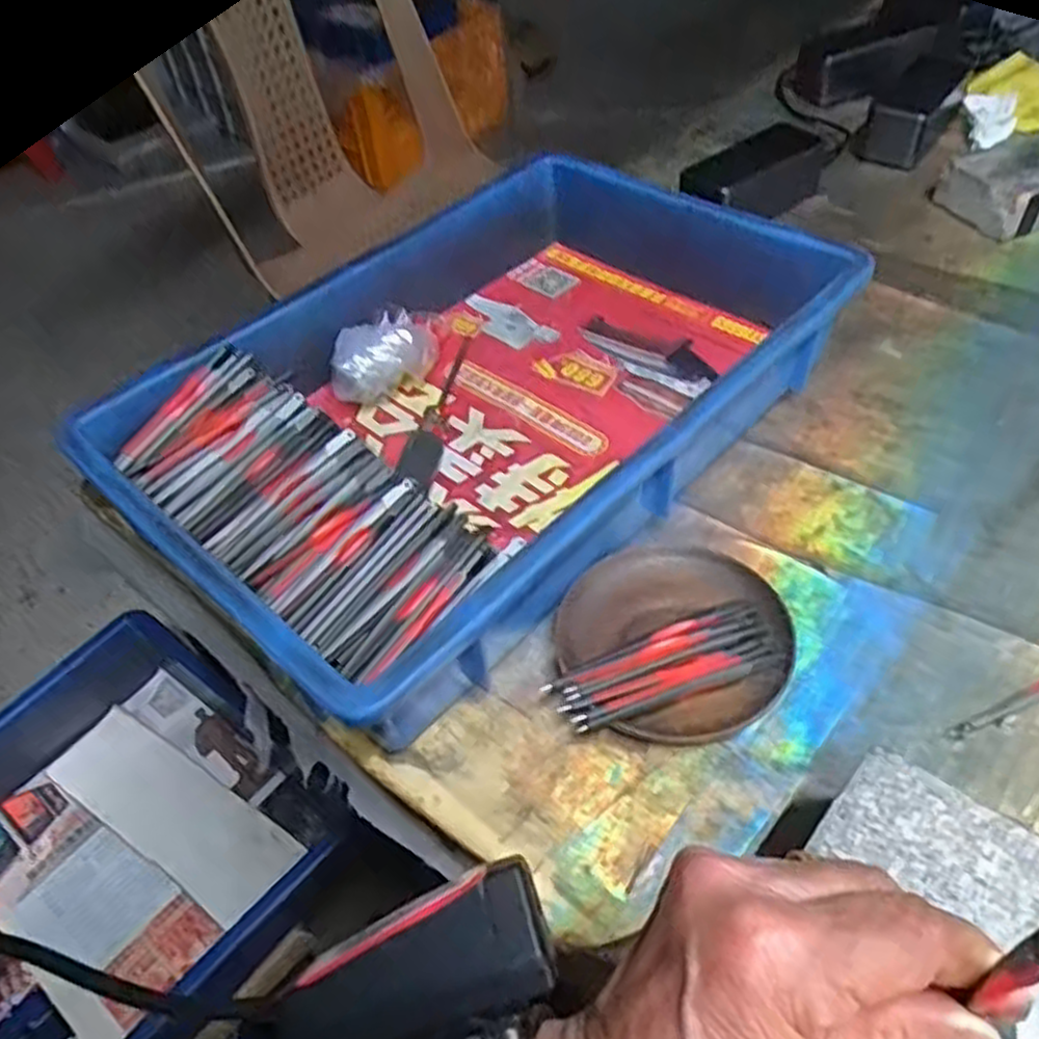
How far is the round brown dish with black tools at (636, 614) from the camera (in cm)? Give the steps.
Endpoints: (552, 645), (795, 645)
Real size ~ 12.4 cm
Size in the image = 795 - 552 = 243 px
Focal length ~ 800 px
Distance = focal length * real size / size in the image = 800 * 12.4 / 243 = 40.8 cm
